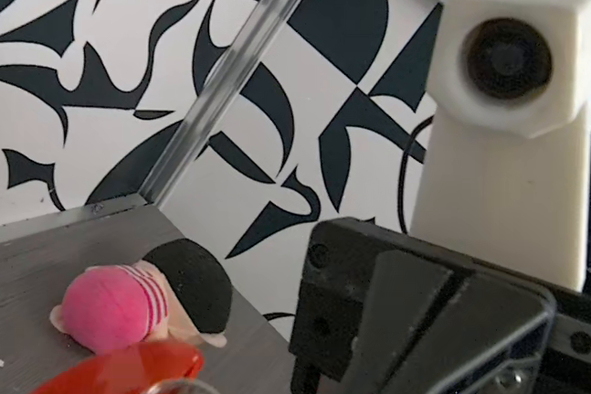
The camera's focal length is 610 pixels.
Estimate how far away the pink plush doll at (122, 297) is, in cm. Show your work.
Physical size ≈ 17.5 cm
Endpoints: (62, 301), (232, 290)
Size in the image = √((232 - 62)² + (301 - 290)²) = 170 px
Distance = focal length · physical size / size in the image = 610 · 17.5 / 170 = 62.8 cm
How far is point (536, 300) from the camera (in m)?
0.16
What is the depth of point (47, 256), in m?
0.65
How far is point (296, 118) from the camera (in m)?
0.86
